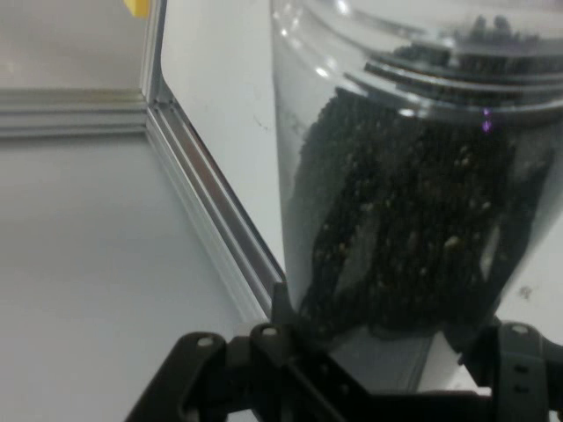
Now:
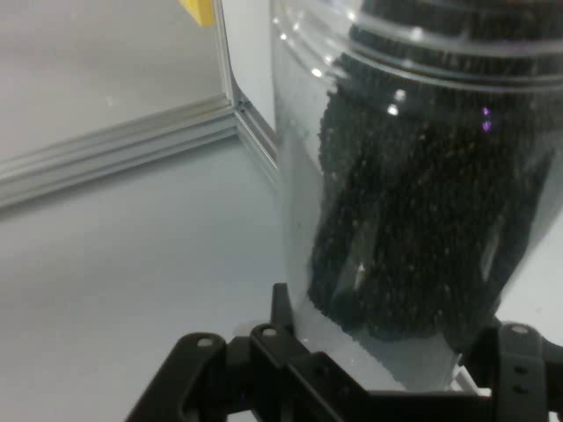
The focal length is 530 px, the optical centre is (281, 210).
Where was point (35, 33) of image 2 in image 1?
out of view
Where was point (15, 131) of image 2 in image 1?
out of view
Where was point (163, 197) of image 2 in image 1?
[51, 174]
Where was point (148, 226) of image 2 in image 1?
[29, 199]
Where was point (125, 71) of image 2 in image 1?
[35, 42]
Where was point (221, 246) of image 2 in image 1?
[107, 235]
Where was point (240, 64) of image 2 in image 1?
[172, 56]
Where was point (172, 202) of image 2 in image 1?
[61, 181]
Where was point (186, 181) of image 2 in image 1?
[80, 164]
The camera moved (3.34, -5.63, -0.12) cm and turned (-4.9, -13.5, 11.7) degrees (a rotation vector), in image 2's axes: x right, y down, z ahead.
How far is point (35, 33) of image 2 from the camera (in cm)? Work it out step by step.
In image 1: out of view, so can't triangulate
Depth by eye: about 125.6 cm
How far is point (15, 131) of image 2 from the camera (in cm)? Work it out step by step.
In image 1: out of view, so can't triangulate
Depth by eye: about 104.9 cm
